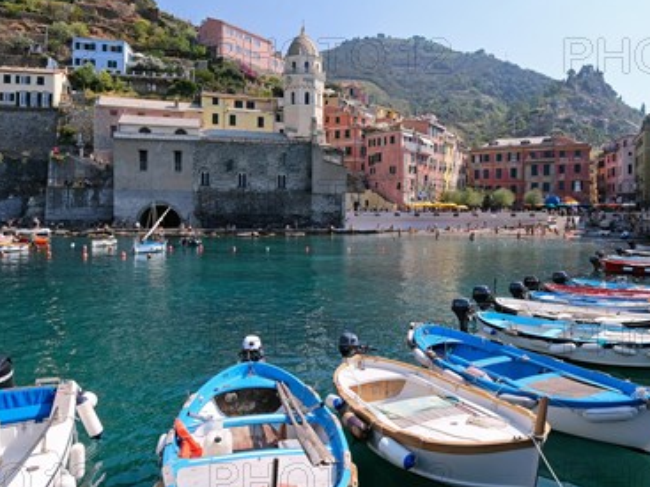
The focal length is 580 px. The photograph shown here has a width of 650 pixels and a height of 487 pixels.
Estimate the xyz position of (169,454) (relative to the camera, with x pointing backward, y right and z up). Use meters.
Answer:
(-6.70, -1.73, -2.37)

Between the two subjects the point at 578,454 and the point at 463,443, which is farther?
the point at 578,454

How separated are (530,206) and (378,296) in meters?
59.3

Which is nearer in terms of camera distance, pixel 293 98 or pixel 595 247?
pixel 595 247

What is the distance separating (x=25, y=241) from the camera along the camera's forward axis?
46.5 meters

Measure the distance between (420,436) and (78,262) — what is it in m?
34.3

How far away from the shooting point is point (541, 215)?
69641mm

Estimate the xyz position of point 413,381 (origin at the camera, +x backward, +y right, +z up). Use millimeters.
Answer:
(-9180, 1438, -2224)

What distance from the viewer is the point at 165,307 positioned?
72.5ft

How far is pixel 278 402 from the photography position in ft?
28.5

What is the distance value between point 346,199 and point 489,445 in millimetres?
63254

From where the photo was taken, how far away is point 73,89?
260 ft

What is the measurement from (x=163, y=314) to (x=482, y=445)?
16180 millimetres

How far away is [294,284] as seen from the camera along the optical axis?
2799 cm

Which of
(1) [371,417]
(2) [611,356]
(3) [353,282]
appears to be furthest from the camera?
(3) [353,282]

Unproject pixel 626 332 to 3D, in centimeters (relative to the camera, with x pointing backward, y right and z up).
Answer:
(-1327, 727, -214)

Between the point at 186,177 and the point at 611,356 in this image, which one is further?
the point at 186,177

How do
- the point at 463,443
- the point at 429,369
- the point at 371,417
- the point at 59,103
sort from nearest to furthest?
the point at 463,443 → the point at 371,417 → the point at 429,369 → the point at 59,103

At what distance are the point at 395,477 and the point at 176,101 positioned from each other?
71051 millimetres

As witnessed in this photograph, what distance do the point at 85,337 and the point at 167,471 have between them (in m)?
12.1

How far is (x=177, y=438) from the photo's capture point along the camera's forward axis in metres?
6.95

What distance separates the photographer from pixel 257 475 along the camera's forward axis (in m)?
6.23

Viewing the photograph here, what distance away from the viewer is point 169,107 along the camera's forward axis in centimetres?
7144
